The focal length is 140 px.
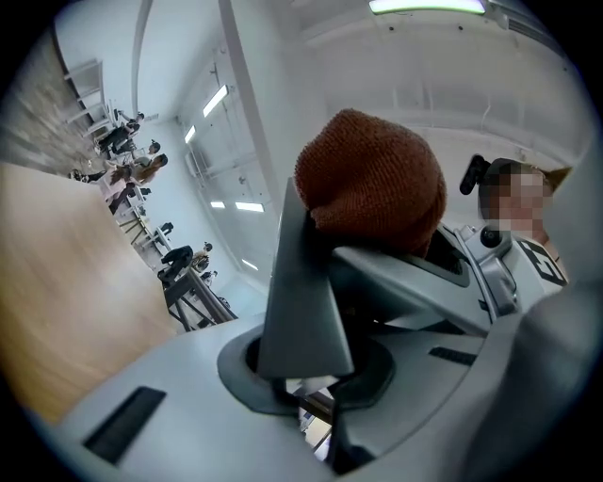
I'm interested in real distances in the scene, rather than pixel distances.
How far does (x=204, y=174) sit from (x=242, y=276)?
512.4 centimetres

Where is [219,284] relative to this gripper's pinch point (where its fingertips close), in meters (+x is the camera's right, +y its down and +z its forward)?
(-4.061, 2.224, 6.334)

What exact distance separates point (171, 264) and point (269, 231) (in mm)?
3129

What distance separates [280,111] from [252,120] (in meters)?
0.347

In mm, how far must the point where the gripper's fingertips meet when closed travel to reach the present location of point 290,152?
1793

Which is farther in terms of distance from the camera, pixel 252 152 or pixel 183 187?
pixel 183 187

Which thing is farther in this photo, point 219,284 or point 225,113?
point 219,284

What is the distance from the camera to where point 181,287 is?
0.859 metres

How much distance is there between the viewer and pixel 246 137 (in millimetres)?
3028

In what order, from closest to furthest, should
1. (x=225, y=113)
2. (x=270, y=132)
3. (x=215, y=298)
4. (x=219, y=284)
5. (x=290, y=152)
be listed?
1. (x=215, y=298)
2. (x=270, y=132)
3. (x=290, y=152)
4. (x=225, y=113)
5. (x=219, y=284)

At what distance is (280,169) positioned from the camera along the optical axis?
4.902ft

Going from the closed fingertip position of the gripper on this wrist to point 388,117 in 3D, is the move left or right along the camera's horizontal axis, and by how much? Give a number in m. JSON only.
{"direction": "right", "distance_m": 1.184}

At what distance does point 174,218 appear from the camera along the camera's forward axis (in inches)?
181.11

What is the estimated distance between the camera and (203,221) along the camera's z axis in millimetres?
5564

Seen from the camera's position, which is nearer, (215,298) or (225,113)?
(215,298)

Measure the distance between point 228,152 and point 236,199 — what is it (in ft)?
5.570

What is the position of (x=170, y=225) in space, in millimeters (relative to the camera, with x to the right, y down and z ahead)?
(-4938, -526, 4338)

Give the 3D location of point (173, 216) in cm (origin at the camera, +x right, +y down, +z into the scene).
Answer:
(-497.7, -91.7, 454.6)

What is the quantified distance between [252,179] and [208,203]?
309.8 cm

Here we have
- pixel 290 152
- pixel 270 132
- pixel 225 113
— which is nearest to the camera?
pixel 270 132

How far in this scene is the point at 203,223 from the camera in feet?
18.301

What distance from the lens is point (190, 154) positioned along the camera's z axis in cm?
433.3

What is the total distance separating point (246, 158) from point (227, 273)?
562.0 cm

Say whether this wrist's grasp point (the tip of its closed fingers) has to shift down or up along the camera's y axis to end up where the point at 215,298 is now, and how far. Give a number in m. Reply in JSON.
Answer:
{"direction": "down", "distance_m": 0.313}

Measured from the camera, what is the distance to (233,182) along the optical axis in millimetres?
4426

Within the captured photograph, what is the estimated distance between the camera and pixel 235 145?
3.388 m

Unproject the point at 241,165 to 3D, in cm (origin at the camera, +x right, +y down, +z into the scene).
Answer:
(-170.2, -215.7, 373.6)
